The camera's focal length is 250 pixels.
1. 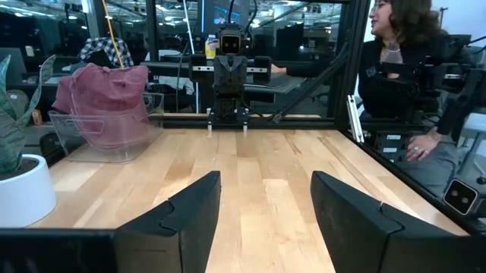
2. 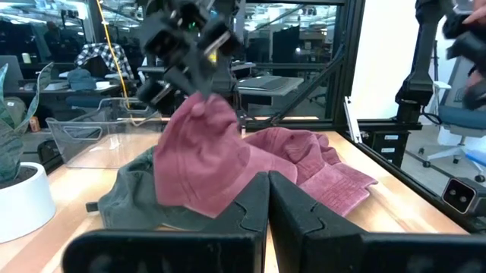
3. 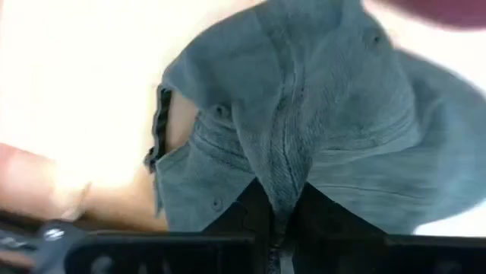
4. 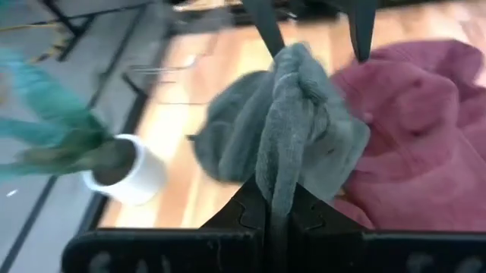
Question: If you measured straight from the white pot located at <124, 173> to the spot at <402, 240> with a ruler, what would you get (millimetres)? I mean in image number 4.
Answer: 384 mm

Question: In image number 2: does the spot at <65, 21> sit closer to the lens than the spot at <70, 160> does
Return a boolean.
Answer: false

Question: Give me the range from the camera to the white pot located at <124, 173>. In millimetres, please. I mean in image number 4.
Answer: 361 mm

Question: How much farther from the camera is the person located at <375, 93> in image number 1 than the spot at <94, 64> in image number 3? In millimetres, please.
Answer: 657 mm

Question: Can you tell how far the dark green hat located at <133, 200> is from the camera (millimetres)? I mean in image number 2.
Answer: 365 mm

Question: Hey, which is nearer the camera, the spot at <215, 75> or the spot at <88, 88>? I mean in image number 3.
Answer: the spot at <215, 75>

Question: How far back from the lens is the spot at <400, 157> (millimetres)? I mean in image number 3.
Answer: 168 mm

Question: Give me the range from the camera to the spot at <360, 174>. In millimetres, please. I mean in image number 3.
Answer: 168 mm

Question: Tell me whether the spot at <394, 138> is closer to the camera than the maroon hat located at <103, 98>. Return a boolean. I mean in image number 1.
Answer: false

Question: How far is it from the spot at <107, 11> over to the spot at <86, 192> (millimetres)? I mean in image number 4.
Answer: 2223 mm

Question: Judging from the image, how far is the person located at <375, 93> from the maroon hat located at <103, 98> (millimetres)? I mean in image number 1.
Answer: 808 mm

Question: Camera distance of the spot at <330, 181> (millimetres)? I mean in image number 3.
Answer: 166 mm

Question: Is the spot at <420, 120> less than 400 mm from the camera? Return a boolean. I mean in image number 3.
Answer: true

